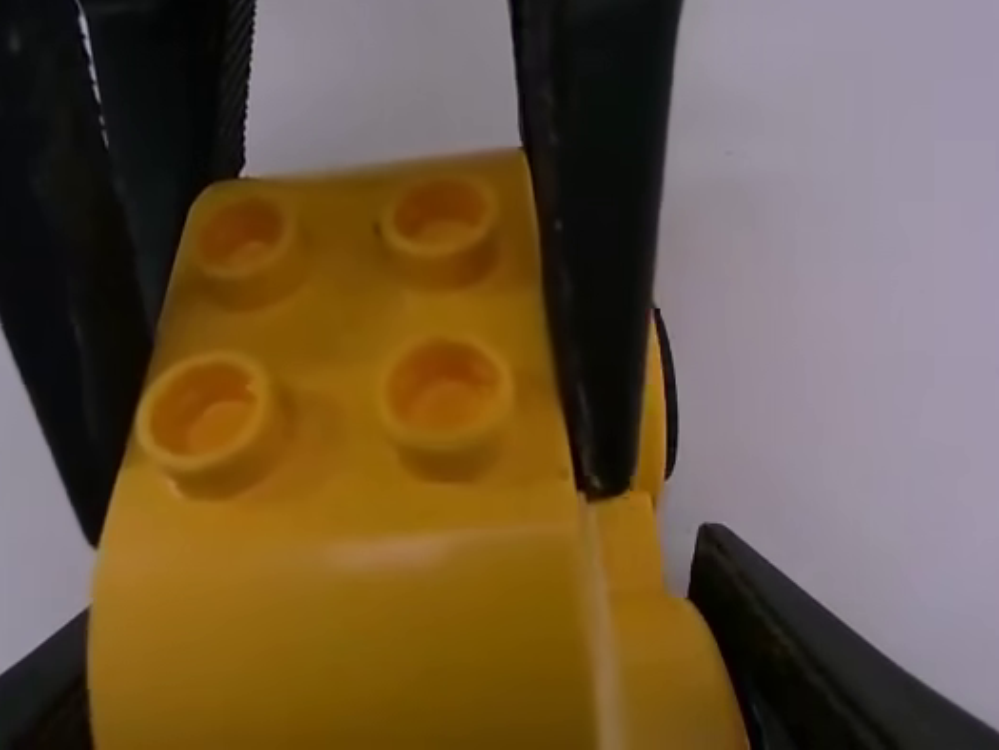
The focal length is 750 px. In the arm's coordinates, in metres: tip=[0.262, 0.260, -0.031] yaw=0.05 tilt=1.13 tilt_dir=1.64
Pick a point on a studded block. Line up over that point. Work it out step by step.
Studded block: at (343, 332)
Going straight down, the gripper lands at: (455, 575)
Offset right in the image: about -0.007 m
Offset up in the image: about 0.004 m
Image right, in the arm's axes = (cos(yaw), sin(yaw)) = (cos(0.05), sin(0.05)) = (0.999, 0.050)
Image up, in the arm's axes = (-sin(yaw), cos(yaw)) = (-0.050, 0.999)
Move = offset right * image right + offset up * image up = -0.007 * (0.999, 0.050) + 0.004 * (-0.050, 0.999) = (-0.007, 0.004) m
Goal = tip + move = (0.262, 0.260) + (-0.007, 0.004) = (0.255, 0.264) m
Length of the move = sqrt((-0.007)^2 + 0.004^2) = 0.008 m
Lined up before moving (within 0.02 m)? 0.008 < 0.02, so yes
